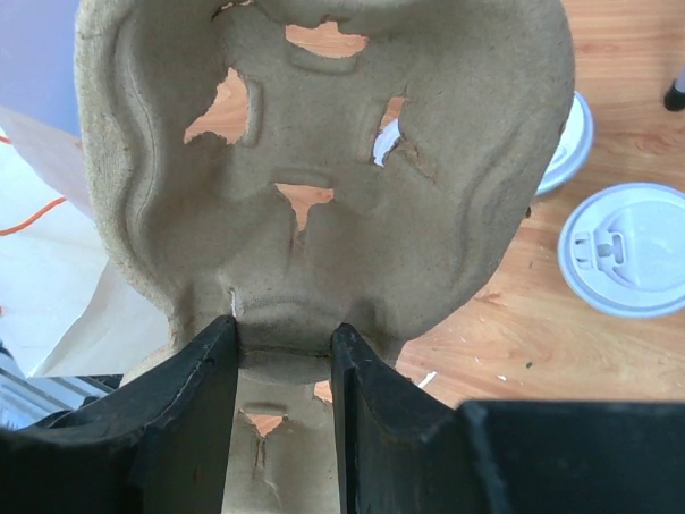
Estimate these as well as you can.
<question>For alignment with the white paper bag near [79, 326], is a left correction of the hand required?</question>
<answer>Yes.</answer>
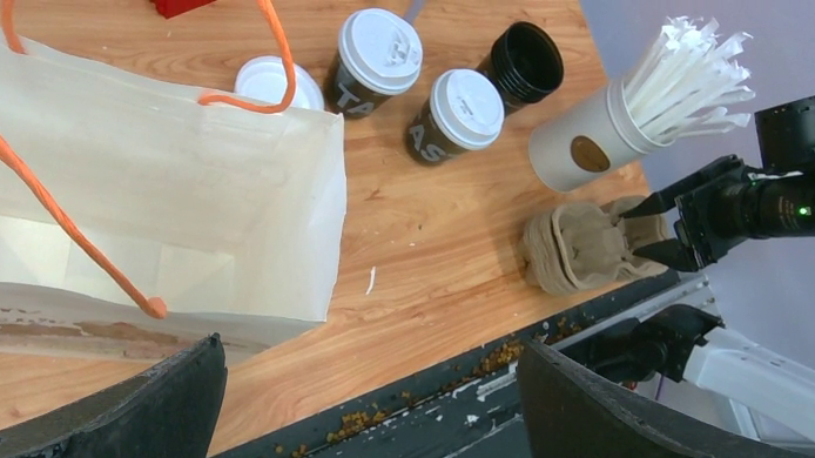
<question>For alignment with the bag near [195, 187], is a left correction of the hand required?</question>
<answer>Yes.</answer>
